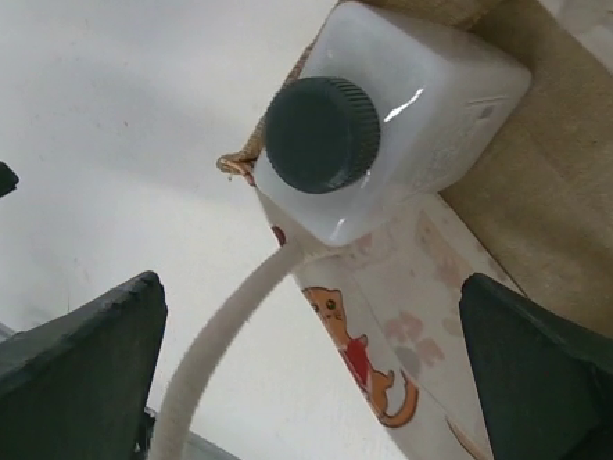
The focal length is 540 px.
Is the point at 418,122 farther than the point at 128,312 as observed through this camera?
Yes

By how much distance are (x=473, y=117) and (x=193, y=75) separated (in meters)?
0.26

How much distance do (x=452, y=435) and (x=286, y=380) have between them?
22.8 cm

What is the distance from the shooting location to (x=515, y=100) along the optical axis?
0.27m

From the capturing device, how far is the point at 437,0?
216 mm

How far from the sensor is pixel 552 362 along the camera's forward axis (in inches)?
3.65

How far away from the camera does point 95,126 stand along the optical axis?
48.4 centimetres

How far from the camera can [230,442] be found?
18.97 inches

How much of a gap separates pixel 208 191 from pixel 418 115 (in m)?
0.29

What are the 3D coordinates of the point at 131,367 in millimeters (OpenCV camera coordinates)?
(-40, 31, 124)

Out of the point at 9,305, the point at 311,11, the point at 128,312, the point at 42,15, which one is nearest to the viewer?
the point at 128,312

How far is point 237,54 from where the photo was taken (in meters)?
0.39

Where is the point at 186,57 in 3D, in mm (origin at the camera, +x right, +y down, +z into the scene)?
(-92, -132, 412)

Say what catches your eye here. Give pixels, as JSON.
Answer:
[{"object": "rope handle", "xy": [205, 369]}]

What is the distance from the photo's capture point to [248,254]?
42.3cm

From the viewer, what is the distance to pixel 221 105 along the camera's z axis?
40.5 cm

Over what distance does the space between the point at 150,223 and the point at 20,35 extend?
9.03 inches

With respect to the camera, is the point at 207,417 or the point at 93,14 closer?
the point at 93,14
